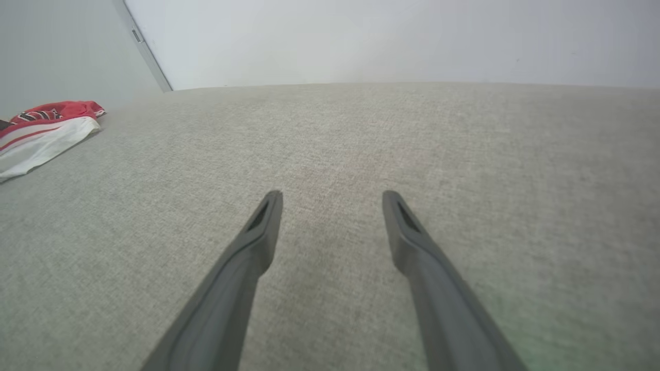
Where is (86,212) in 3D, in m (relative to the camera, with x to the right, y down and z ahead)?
(-0.165, 0.020, 0.165)

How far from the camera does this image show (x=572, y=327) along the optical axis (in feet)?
0.230

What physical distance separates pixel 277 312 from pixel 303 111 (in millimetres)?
180

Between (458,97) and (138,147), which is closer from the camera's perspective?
(458,97)

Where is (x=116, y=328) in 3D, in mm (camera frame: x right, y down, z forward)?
(-87, 60, 98)

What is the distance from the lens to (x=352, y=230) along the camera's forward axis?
0.112 metres

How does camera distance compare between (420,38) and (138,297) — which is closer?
(138,297)

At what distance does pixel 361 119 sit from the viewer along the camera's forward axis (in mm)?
196

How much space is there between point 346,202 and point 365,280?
42mm

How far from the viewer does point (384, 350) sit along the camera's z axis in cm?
7.6

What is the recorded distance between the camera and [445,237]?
100 millimetres

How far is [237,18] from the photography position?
1.801 ft

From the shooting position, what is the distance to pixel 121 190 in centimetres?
17.7

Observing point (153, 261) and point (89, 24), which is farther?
point (89, 24)

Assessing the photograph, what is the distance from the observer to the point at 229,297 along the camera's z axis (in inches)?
2.51

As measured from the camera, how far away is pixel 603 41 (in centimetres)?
31.0

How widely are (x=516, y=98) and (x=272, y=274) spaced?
213mm

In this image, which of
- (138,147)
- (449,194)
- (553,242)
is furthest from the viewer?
(138,147)

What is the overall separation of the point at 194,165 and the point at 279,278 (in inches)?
4.97

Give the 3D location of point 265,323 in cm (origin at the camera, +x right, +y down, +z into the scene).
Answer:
(-2.3, 5.0, 8.9)

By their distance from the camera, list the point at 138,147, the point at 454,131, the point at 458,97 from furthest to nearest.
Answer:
the point at 138,147 → the point at 458,97 → the point at 454,131

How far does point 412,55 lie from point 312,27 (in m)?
0.201

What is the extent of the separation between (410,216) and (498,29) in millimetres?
419
